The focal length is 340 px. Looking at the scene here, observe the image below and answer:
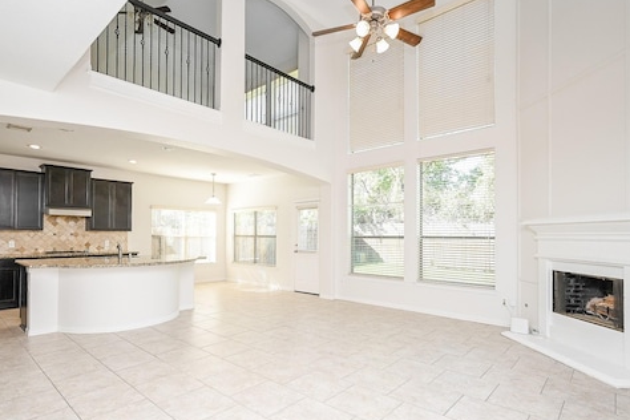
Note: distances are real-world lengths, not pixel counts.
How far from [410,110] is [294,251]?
154 inches

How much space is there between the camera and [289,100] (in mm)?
7120

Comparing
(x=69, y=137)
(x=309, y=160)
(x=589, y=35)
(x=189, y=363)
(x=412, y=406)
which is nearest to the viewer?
(x=412, y=406)

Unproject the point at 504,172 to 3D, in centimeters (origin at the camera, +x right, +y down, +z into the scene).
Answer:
(264, -51, 503)

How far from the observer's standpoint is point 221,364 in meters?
3.23

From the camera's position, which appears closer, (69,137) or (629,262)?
(629,262)

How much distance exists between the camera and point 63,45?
251cm

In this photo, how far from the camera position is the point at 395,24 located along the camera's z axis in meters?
4.08

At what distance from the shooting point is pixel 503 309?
16.1ft

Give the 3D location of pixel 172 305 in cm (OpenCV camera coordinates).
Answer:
(-218, 145, 503)

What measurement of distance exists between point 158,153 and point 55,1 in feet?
14.1

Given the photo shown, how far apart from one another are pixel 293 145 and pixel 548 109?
3.67 meters

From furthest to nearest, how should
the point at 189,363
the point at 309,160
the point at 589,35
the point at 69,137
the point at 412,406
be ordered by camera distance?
1. the point at 309,160
2. the point at 69,137
3. the point at 589,35
4. the point at 189,363
5. the point at 412,406

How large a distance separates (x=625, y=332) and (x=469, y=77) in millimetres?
3847

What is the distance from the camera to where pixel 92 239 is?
715 centimetres

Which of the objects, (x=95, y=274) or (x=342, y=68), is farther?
(x=342, y=68)

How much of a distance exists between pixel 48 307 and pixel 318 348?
3530mm

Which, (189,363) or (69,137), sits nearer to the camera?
(189,363)

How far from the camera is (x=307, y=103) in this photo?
275 inches

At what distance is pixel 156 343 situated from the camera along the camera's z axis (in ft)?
12.6

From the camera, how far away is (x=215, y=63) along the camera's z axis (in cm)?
520

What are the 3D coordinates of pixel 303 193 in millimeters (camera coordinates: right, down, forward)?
(-289, -361, 7986)

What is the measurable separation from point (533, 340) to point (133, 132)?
17.4ft
